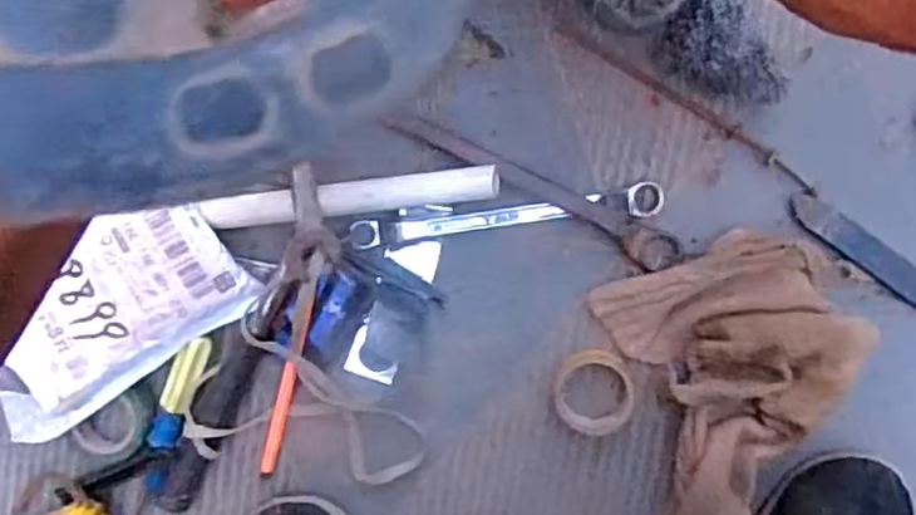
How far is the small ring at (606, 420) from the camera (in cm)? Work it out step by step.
Opposite edges: (593, 349), (593, 436)
Physical span parallel to the image plane: about 5.5 cm
Span in pixels = 436 - 349 = 87 px
Focal length: about 800 px
Depth = focal length * physical span / span in pixels = 800 * 5.5 / 87 = 50.6 cm
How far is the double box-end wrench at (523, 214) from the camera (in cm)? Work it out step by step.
Opposite edges: (349, 234), (664, 196)
Physical span parallel to the image plane: about 20.2 cm
Span in pixels = sqrt((664 - 349)^2 + (234 - 196)^2) = 317 px
Depth = focal length * physical span / span in pixels = 800 * 20.2 / 317 = 51.0 cm
